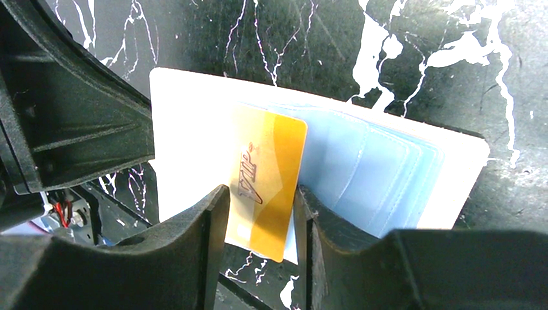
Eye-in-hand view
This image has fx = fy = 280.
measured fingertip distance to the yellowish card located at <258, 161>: 1.8 cm
